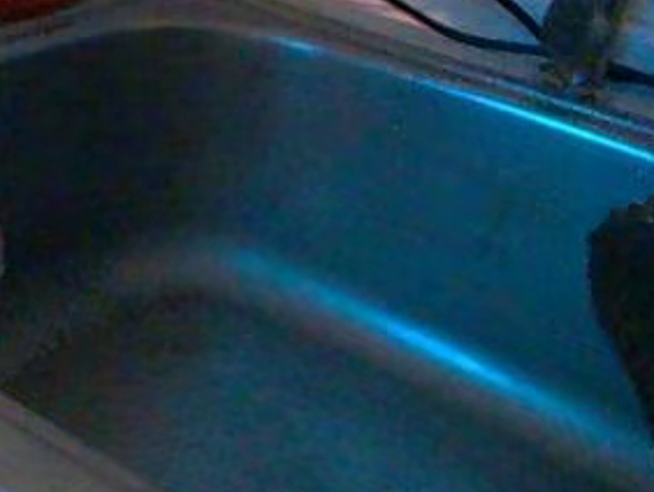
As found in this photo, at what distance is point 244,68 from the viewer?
0.528 m

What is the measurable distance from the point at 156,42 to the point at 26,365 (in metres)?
0.186

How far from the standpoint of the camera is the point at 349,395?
519 millimetres

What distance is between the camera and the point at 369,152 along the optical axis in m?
0.532

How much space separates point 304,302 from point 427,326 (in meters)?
0.073

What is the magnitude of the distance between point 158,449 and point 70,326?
0.093 metres

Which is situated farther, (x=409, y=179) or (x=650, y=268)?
(x=409, y=179)

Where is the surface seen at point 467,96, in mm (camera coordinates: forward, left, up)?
(506, -74, 81)

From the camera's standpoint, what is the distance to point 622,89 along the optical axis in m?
0.541

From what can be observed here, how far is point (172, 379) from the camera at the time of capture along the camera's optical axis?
0.499m

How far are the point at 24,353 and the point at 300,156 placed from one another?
0.190 meters

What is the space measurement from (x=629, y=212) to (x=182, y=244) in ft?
1.570

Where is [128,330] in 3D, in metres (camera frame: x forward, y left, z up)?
(0.520, 0.112, -0.047)

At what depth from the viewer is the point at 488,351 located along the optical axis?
0.539 meters

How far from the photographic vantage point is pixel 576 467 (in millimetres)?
509

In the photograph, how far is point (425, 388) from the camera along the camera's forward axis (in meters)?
0.536

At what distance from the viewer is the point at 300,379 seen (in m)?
0.520

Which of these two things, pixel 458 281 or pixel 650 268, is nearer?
pixel 650 268

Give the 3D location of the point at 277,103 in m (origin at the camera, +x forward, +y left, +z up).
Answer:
(0.535, 0.030, 0.083)

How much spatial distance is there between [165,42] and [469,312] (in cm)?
22.7

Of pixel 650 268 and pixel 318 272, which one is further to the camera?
pixel 318 272
